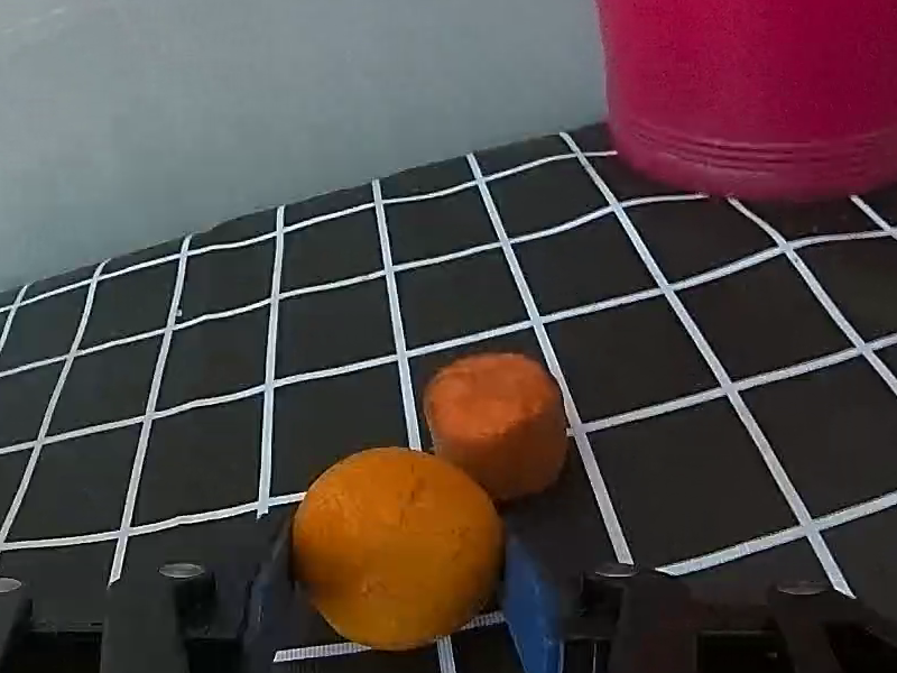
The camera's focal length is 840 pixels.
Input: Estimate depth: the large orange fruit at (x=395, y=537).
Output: around 13.1 cm
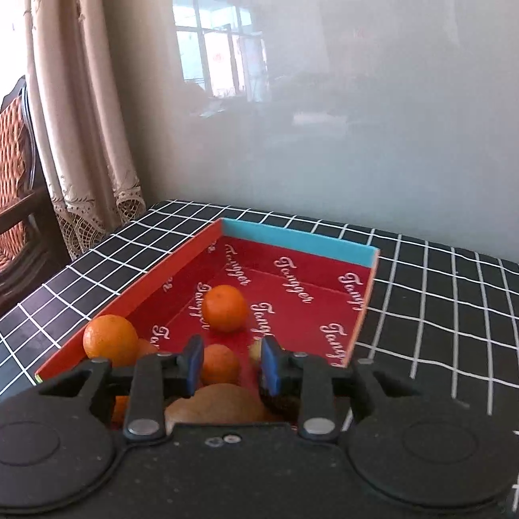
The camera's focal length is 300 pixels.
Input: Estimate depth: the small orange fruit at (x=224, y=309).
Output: around 23.5 cm
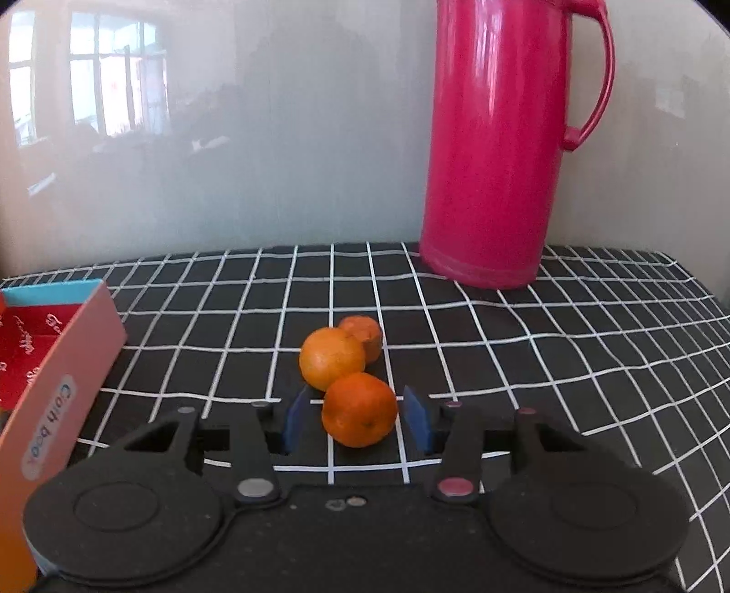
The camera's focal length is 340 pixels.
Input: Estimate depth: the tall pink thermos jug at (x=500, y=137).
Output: around 23.3 cm
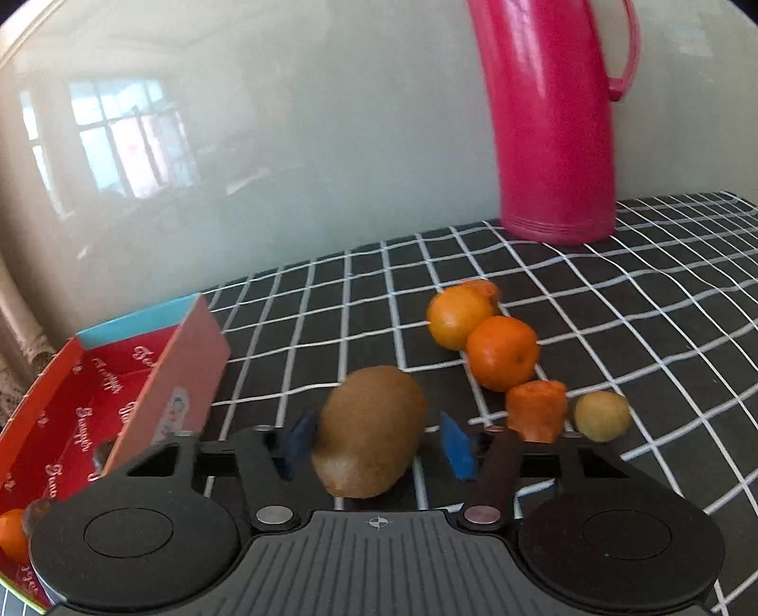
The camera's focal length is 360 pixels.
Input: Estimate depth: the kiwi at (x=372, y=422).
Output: around 13.0 cm
